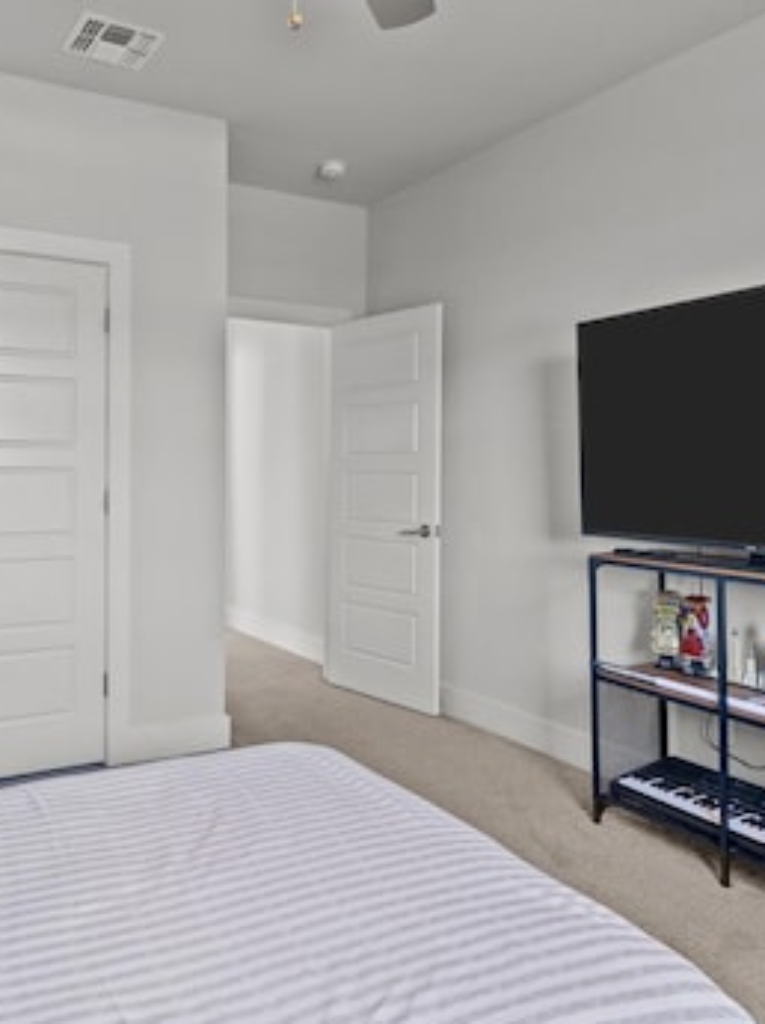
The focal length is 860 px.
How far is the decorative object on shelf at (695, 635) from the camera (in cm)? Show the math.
Edge pixels: (697, 593), (697, 675)
True size: about 28.1 cm
Size in the image = 675 - 593 = 82 px
Distance = focal length * true size / size in the image = 860 * 28.1 / 82 = 294.7 cm
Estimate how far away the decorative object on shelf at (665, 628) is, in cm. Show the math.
Edge pixels: (667, 590), (663, 666)
True size: about 26.6 cm
Size in the image = sqrt((667 - 663)^2 + (666 - 590)^2) = 76 px
Distance = focal length * true size / size in the image = 860 * 26.6 / 76 = 301.0 cm
